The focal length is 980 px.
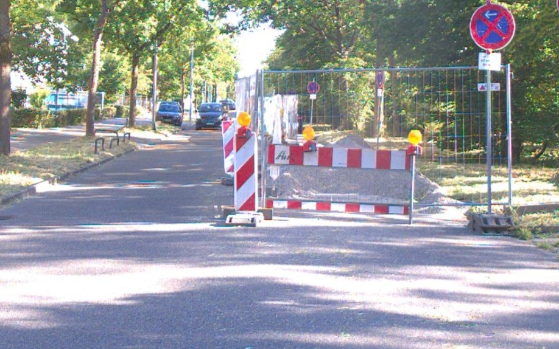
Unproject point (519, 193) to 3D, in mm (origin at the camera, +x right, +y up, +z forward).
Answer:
(3741, -275, 15536)

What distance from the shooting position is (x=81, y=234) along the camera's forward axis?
12109 mm

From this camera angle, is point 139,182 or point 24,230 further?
point 139,182

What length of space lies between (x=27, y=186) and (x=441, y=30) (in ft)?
45.0

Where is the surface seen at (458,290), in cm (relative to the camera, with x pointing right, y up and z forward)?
(154, -94, 859)

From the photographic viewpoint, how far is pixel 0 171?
20.5 meters

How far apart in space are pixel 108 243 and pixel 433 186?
7759 mm

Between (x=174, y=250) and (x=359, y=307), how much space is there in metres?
3.51

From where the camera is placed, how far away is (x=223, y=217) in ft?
44.8

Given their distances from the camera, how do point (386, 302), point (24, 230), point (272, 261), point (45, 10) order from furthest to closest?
point (45, 10)
point (24, 230)
point (272, 261)
point (386, 302)

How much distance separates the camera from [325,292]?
8.24 meters

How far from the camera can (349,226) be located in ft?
42.8

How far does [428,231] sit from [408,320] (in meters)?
5.66

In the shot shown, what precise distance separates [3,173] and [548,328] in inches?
598

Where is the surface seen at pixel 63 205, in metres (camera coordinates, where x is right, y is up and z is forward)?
(-3.53, -0.49, 16.03)

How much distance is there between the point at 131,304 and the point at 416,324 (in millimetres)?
2254

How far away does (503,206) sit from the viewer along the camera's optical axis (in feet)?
47.0

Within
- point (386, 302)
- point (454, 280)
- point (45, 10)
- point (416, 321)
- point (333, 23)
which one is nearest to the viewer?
point (416, 321)

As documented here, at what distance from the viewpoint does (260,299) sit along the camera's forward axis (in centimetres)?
793

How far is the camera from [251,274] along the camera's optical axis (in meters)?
9.11

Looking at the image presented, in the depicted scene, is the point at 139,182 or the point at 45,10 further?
the point at 45,10

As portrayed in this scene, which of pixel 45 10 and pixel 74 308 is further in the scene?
pixel 45 10

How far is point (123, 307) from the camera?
7.69m
